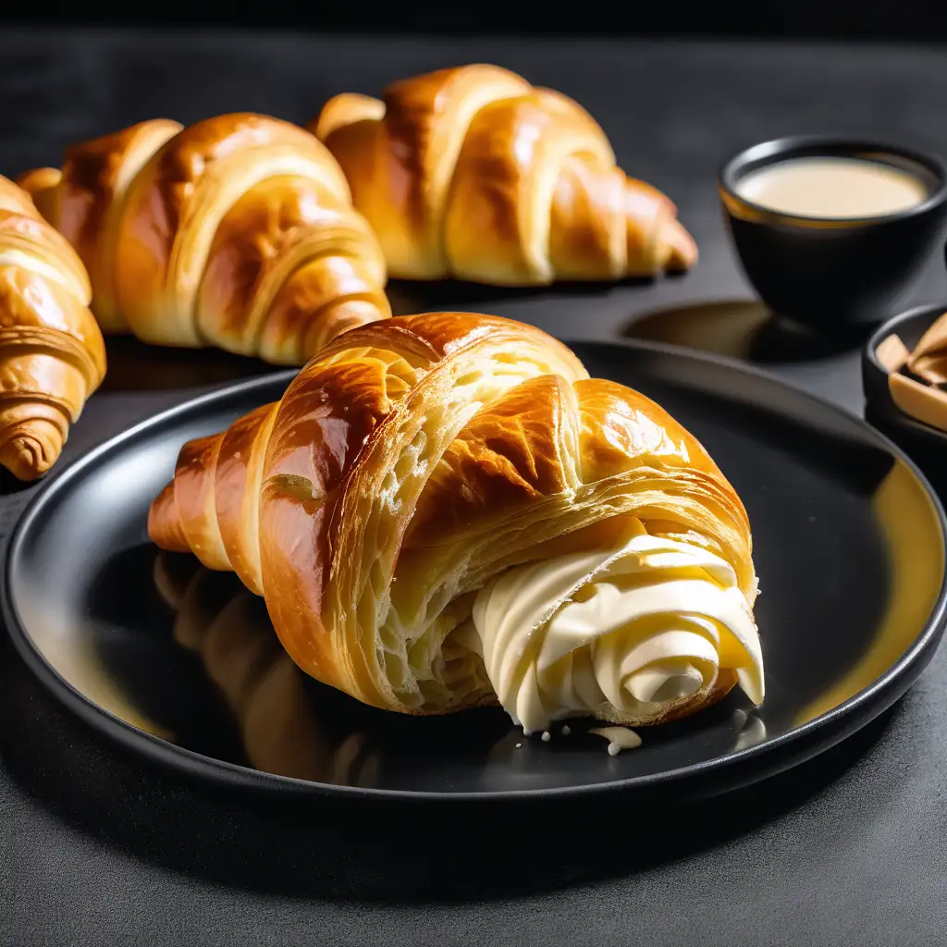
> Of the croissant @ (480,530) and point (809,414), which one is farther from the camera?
Point (809,414).
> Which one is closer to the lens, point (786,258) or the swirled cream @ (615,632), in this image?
The swirled cream @ (615,632).
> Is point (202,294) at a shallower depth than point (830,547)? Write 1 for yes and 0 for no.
0
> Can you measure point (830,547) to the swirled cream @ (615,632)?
9.2 cm.
